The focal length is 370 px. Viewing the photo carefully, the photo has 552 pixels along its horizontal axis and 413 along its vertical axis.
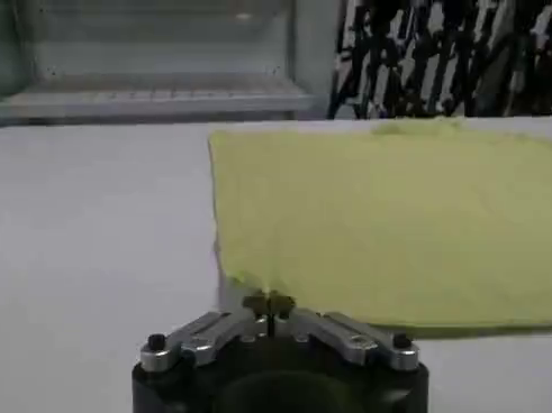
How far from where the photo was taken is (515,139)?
61.9 centimetres

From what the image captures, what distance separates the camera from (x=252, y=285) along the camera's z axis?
26.9 centimetres

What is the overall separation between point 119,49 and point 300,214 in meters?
1.20

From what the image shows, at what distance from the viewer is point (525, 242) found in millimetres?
345

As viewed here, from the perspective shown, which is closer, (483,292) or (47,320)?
(47,320)

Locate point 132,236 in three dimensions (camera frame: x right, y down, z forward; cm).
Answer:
(-12.8, 2.6, 31.9)

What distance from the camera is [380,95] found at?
1.22 meters

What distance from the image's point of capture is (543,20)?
137.3 cm

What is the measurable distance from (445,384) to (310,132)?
454 millimetres

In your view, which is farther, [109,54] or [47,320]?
[109,54]

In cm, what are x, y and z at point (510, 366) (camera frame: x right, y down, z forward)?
(13.6, 9.3, 22.5)

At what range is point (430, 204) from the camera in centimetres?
40.1

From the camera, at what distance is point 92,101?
1.01 metres

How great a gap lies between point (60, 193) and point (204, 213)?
0.16 meters

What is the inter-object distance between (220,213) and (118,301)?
0.14 meters

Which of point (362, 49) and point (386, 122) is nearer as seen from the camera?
point (386, 122)

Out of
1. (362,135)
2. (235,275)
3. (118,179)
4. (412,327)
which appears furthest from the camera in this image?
(362,135)

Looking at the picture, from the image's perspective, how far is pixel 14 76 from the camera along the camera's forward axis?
1.09m

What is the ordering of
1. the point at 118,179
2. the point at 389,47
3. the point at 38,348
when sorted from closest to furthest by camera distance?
the point at 38,348, the point at 118,179, the point at 389,47

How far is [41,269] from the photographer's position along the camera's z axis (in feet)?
0.89

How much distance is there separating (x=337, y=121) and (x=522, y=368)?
0.51m

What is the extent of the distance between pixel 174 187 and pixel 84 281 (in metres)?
0.17

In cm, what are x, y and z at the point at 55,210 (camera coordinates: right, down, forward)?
(-21.9, 0.4, 35.0)
